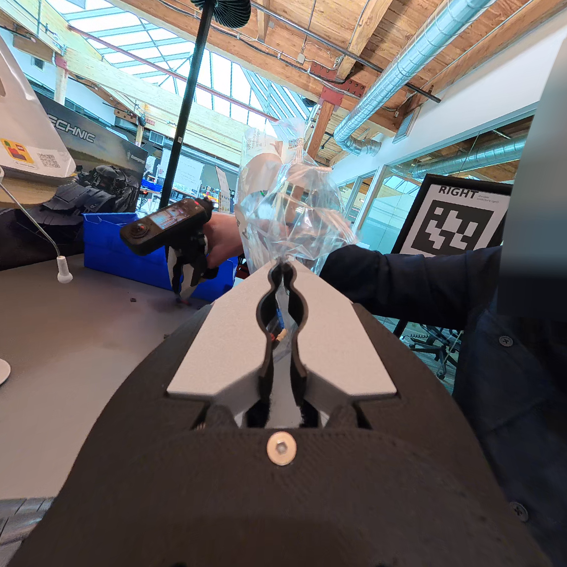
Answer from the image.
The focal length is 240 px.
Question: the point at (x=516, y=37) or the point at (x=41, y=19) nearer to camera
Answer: point at (x=516, y=37)

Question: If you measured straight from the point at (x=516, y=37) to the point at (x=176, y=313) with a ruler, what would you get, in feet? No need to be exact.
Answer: 12

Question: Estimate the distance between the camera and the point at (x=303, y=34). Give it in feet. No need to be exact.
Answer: 11

